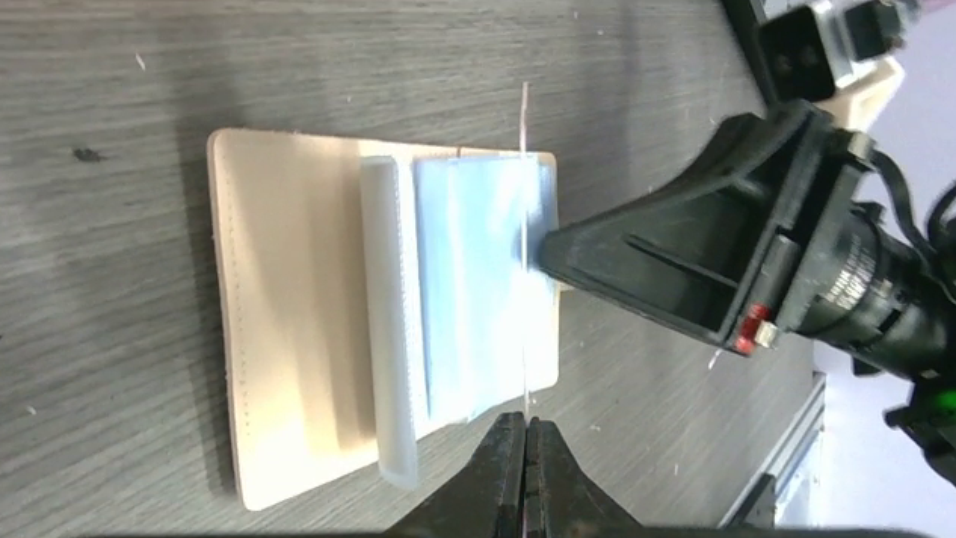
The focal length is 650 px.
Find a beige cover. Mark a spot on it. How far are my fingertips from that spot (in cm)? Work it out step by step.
Where the fingertips would meet: at (519, 428), depth ≈ 14.9 cm
Beige cover: at (281, 176), depth ≈ 18.8 cm
Forward = object depth - fingertip depth = 18.8 - 14.9 = 3.9 cm
Right of the fingertips ≈ -7.0 cm
Down from the fingertips ≈ -6.8 cm
Total distance = sqrt(forward^2 + right^2 + down^2) = sqrt(3.9^2 + (-7.0)^2 + (-6.8)^2) = 10.5 cm
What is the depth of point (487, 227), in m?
0.243
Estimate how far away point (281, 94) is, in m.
0.185
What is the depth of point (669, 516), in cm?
45.4
